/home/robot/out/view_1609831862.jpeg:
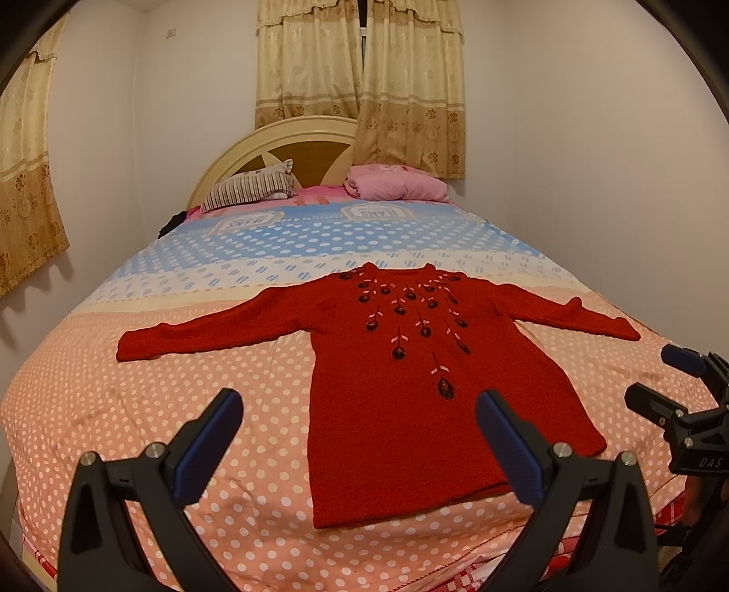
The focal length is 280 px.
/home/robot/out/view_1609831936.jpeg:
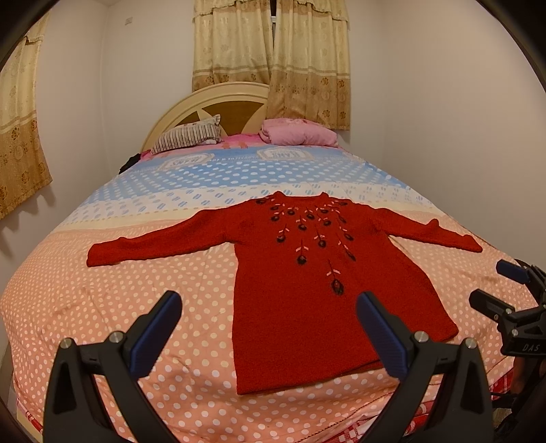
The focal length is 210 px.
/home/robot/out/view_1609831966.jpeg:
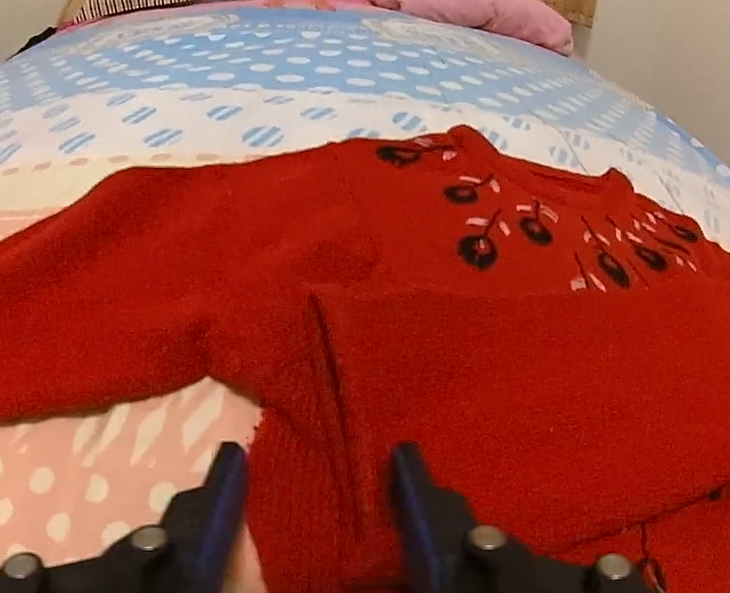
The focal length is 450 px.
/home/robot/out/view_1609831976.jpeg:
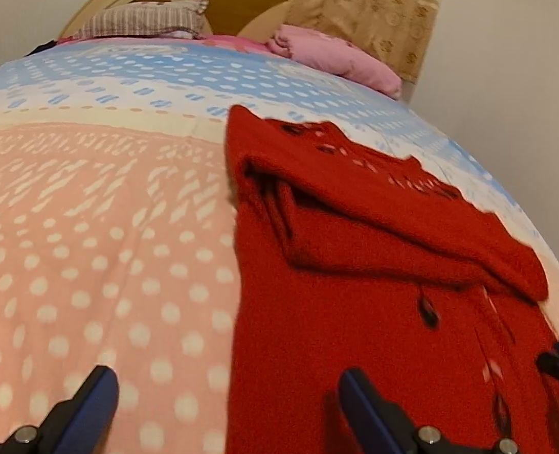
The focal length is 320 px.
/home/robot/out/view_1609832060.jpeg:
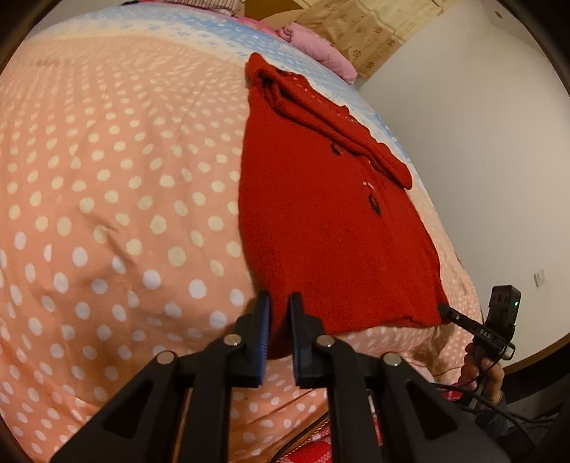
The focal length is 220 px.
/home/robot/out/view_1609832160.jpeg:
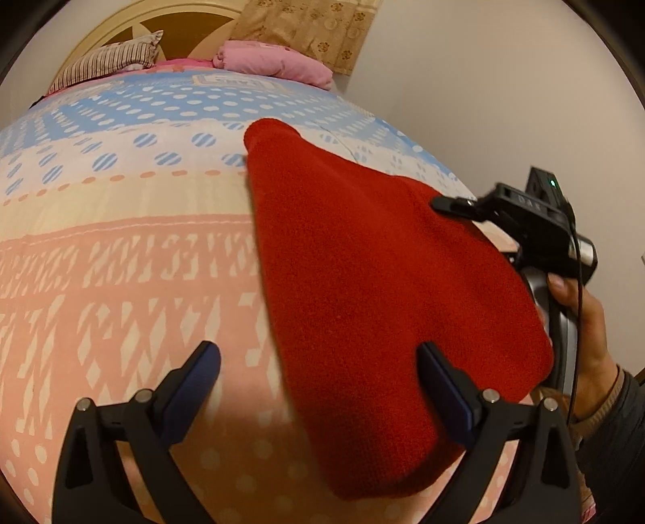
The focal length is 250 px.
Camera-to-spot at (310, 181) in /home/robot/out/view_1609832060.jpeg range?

19.2 cm

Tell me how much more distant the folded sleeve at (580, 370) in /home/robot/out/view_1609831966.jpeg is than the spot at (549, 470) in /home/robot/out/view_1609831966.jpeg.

3.5 cm

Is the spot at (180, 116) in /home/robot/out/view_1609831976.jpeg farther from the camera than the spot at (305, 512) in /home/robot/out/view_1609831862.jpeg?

yes

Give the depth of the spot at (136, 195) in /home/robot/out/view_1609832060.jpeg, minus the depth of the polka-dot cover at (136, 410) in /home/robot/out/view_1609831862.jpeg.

-16.2 cm

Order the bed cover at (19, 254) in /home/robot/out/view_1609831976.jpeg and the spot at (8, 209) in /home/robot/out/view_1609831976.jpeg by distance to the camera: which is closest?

the bed cover at (19, 254) in /home/robot/out/view_1609831976.jpeg

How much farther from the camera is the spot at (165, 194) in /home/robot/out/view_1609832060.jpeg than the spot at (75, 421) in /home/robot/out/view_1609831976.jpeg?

5.5 cm

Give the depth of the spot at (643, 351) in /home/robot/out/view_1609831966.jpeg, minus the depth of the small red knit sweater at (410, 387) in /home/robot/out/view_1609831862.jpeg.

-15.5 cm

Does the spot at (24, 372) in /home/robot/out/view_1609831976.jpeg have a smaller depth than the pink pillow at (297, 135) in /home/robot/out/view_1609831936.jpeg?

yes

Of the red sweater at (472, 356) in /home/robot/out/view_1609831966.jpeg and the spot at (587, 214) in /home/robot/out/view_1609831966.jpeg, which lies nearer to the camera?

the red sweater at (472, 356) in /home/robot/out/view_1609831966.jpeg

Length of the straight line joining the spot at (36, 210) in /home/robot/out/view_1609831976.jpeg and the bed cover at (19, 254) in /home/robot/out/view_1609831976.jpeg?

4.6 cm

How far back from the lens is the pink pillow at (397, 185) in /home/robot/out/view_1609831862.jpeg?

138.9 cm

